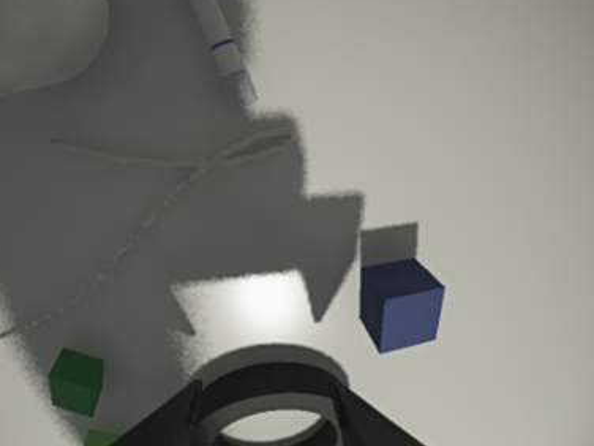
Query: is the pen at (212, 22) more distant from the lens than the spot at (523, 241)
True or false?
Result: False
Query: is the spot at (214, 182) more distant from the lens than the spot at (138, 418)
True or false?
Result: False
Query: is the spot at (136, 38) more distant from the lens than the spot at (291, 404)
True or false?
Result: False
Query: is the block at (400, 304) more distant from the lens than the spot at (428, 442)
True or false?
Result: False
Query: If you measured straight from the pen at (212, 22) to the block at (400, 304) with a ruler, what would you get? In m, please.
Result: Approximately 0.134 meters.
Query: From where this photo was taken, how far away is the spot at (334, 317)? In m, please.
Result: 0.173 meters.
